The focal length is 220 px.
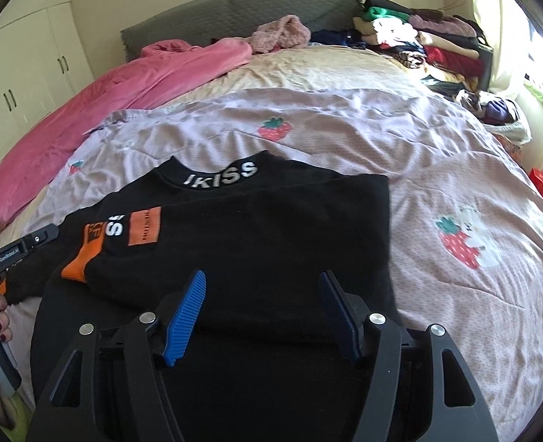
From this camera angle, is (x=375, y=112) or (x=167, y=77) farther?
(x=167, y=77)

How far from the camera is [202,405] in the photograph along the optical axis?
0.111 metres

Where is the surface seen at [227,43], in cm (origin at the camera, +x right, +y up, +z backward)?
(-20.7, 87.0, -82.0)

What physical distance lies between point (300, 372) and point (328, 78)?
71.9 centimetres

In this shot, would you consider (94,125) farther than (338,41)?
No

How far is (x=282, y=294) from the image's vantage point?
16.2 cm

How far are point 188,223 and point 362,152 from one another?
0.232 m

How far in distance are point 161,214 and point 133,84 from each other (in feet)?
2.389

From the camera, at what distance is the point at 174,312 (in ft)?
0.252

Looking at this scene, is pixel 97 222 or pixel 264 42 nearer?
pixel 97 222

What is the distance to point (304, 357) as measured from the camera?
0.131 metres

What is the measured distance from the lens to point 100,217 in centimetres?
24.6

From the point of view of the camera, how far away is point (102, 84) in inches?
28.11

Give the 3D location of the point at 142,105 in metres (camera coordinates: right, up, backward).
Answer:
(-0.461, 0.415, -0.621)

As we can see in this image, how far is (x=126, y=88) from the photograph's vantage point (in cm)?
58.5

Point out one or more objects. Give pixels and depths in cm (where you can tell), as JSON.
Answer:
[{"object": "pink blanket", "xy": [101, 99], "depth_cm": 55.5}, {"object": "lilac strawberry-print cover", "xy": [426, 169], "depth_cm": 23.2}, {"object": "black sweater", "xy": [264, 233], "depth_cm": 19.8}, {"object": "grey headboard", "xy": [227, 12]}, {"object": "orange cuff", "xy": [84, 256], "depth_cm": 19.2}]

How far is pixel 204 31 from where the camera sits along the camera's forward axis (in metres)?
1.293

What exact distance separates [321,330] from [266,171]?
0.589 feet
